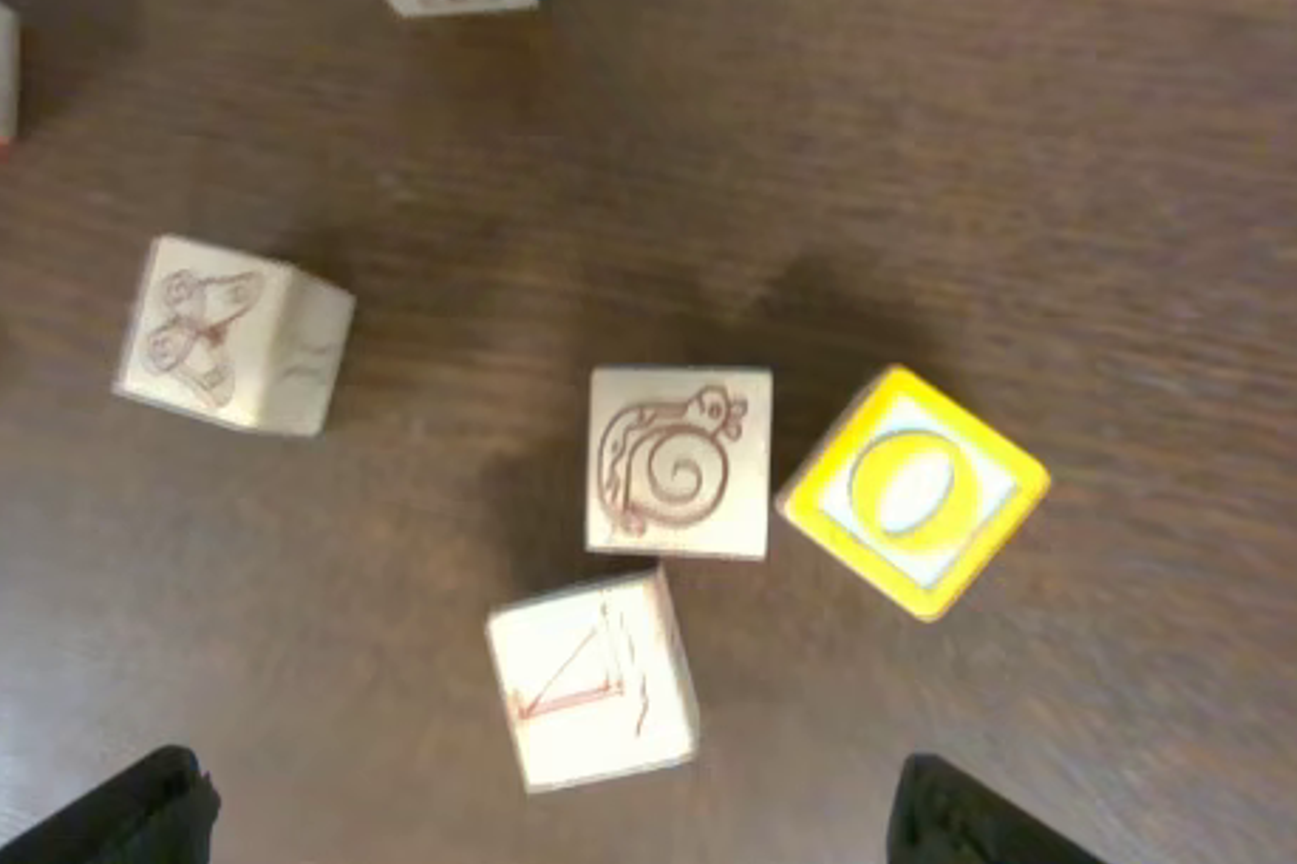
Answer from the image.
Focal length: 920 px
width of the yellow block in scene: 31mm
